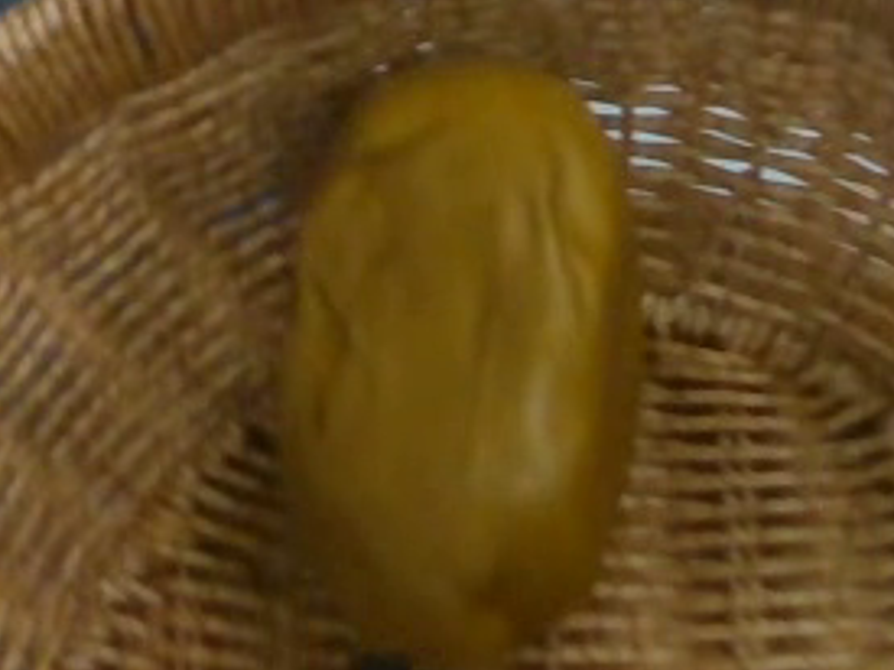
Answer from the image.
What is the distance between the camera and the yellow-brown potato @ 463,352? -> 27.1 centimetres
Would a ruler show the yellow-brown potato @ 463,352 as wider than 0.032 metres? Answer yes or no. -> Yes
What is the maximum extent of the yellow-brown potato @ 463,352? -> 8.9 centimetres
